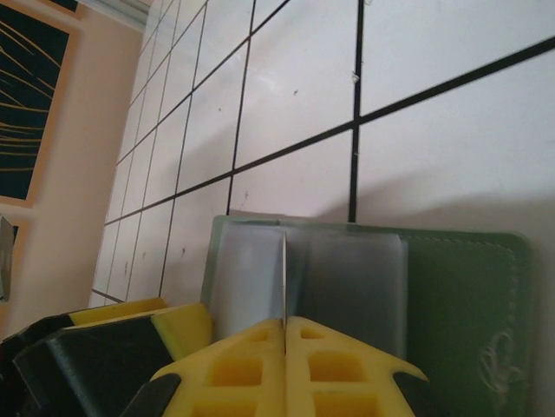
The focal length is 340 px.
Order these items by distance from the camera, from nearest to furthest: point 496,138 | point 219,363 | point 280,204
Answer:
point 219,363 < point 496,138 < point 280,204

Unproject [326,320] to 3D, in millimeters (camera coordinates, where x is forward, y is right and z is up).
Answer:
(123, 18, -39)

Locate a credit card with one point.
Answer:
[284,269]

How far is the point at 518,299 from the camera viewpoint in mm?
80

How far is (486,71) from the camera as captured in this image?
99 mm

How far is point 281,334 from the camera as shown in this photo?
0.08 m

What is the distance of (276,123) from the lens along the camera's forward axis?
186 millimetres

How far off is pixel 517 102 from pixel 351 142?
0.191 feet

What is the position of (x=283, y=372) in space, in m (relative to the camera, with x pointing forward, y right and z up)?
(0.064, 0.001, -0.030)

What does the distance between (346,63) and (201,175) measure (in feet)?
0.47

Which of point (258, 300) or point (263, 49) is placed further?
point (263, 49)

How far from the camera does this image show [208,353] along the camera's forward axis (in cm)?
7.2

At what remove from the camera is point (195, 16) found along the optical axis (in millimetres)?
362

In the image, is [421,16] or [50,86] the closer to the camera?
[421,16]

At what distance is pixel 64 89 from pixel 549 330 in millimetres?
708

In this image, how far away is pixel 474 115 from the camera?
0.10 m

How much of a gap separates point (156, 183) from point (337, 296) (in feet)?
0.91

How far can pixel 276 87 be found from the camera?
194 mm
